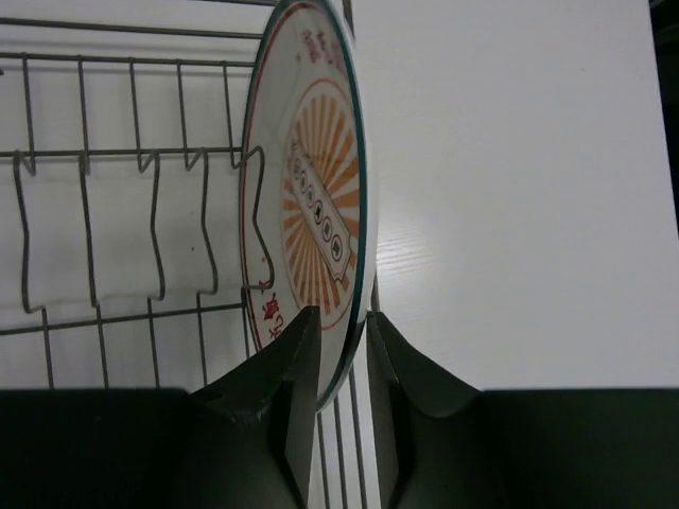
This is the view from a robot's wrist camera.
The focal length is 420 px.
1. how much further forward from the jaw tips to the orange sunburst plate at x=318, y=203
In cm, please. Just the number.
4.6
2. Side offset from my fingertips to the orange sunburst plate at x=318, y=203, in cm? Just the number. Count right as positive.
-0.8
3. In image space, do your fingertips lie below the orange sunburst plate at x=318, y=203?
yes
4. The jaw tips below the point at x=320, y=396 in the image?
no
